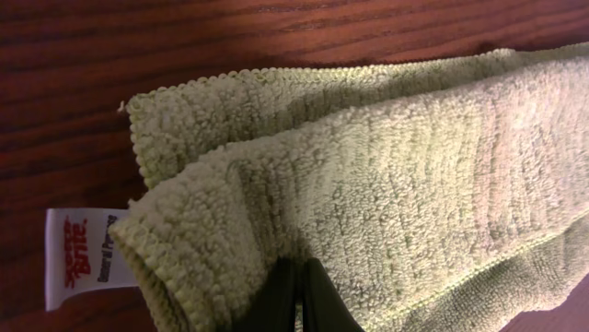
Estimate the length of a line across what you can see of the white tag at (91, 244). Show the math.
Physical span ≈ 2.1 cm
Edge pixels: (91, 208), (91, 290)
Apparent span = 290 - 208 = 82 px
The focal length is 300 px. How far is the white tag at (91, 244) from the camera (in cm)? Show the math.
Depth = focal length * physical span / apparent span = 300 * 2.1 / 82 = 7.7 cm
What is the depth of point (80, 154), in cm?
7.5
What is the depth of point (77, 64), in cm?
7.5
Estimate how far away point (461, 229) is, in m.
0.121
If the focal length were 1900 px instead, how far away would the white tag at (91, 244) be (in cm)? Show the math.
Depth = focal length * physical span / apparent span = 1900 * 2.1 / 82 = 48.7 cm
